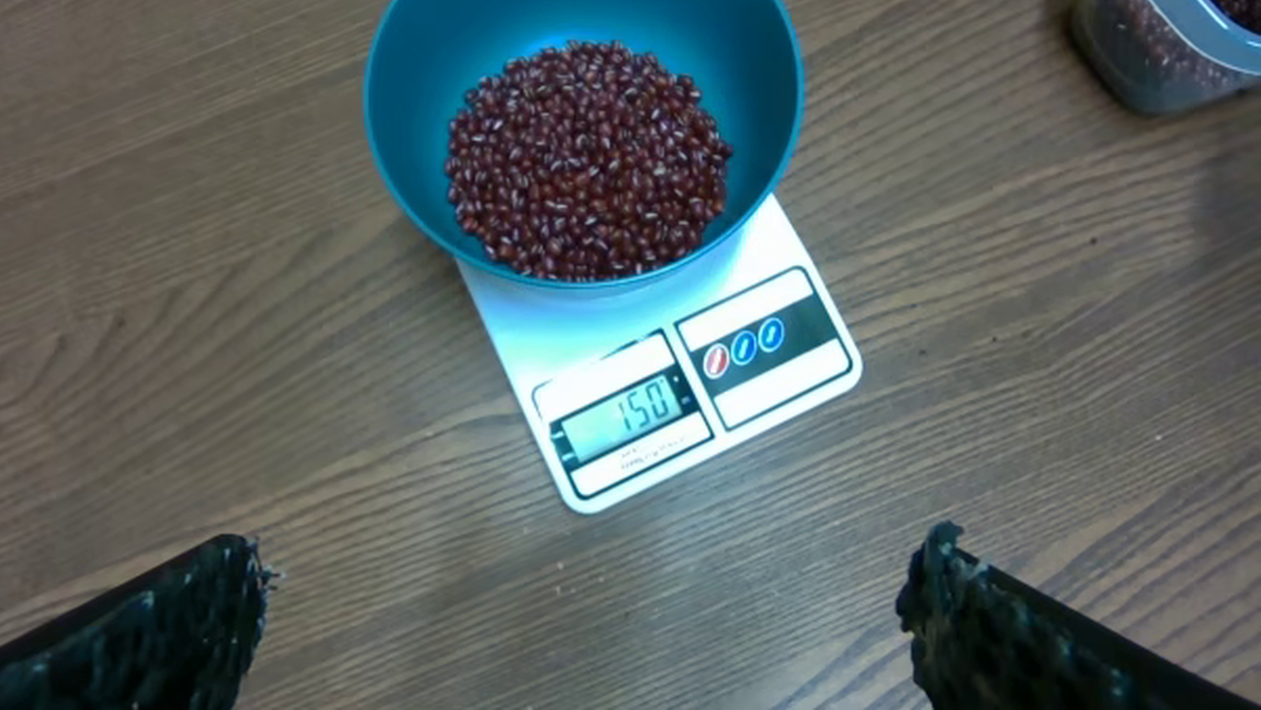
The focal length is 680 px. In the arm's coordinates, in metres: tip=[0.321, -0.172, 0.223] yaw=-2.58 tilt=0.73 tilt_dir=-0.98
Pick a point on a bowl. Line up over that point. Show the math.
Bowl: at (413, 82)
Going straight down, the gripper lands at: (601, 540)
Offset right in the picture ~ -0.080 m
Offset up in the picture ~ 0.186 m
Picture right, in the arm's axes = (cos(yaw), sin(yaw)) = (cos(-2.58), sin(-2.58)) = (-0.846, -0.533)
Picture up, in the arm's axes = (-sin(yaw), cos(yaw)) = (0.533, -0.846)
Move = offset right * picture right + offset up * picture up = -0.080 * (-0.846, -0.533) + 0.186 * (0.533, -0.846) = (0.167, -0.115) m
Target = tip + move = (0.321, -0.172) + (0.167, -0.115) = (0.488, -0.287) m
Distance to move = sqrt(0.167**2 + (-0.115)**2) = 0.203 m
Lined up already (within 0.02 m)? 0.203 >= 0.02, so no
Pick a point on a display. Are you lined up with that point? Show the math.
Display: at (633, 409)
Going straight down, the gripper lands at: (601, 540)
Offset right in the picture ~ 0.014 m
Offset up in the picture ~ 0.058 m
Picture right, in the arm's axes = (cos(yaw), sin(yaw)) = (cos(-2.58), sin(-2.58)) = (-0.846, -0.533)
Picture up, in the arm's axes = (-sin(yaw), cos(yaw)) = (0.533, -0.846)
Move = offset right * picture right + offset up * picture up = 0.014 * (-0.846, -0.533) + 0.058 * (0.533, -0.846) = (0.019, -0.057) m
Target = tip + move = (0.321, -0.172) + (0.019, -0.057) = (0.340, -0.229) m
Distance to move = sqrt(0.019**2 + (-0.057)**2) = 0.060 m
Lined up (within 0.02 m)? 0.060 >= 0.02, so no
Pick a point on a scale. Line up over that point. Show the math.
Scale: at (761, 355)
Going straight down, the gripper lands at: (601, 540)
Offset right in the picture ~ 0.074 m
Offset up in the picture ~ 0.084 m
Picture right, in the arm's axes = (cos(yaw), sin(yaw)) = (cos(-2.58), sin(-2.58)) = (-0.846, -0.533)
Picture up, in the arm's axes = (-sin(yaw), cos(yaw)) = (0.533, -0.846)
Move = offset right * picture right + offset up * picture up = 0.074 * (-0.846, -0.533) + 0.084 * (0.533, -0.846) = (-0.018, -0.111) m
Target = tip + move = (0.321, -0.172) + (-0.018, -0.111) = (0.303, -0.283) m
Distance to move = sqrt((-0.018)**2 + (-0.111)**2) = 0.112 m
Lined up already (within 0.02 m)? 0.112 >= 0.02, so no
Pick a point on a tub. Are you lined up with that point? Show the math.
Tub: at (1167, 40)
Going straight down, the gripper lands at: (601, 540)
Offset right in the picture ~ 0.256 m
Offset up in the picture ~ 0.219 m
Picture right, in the arm's axes = (cos(yaw), sin(yaw)) = (cos(-2.58), sin(-2.58)) = (-0.846, -0.533)
Picture up, in the arm's axes = (-sin(yaw), cos(yaw)) = (0.533, -0.846)
Move = offset right * picture right + offset up * picture up = 0.256 * (-0.846, -0.533) + 0.219 * (0.533, -0.846) = (-0.100, -0.322) m
Target = tip + move = (0.321, -0.172) + (-0.100, -0.322) = (0.221, -0.494) m
Distance to move = sqrt((-0.100)**2 + (-0.322)**2) = 0.337 m
Lined up (within 0.02 m)? 0.337 >= 0.02, so no
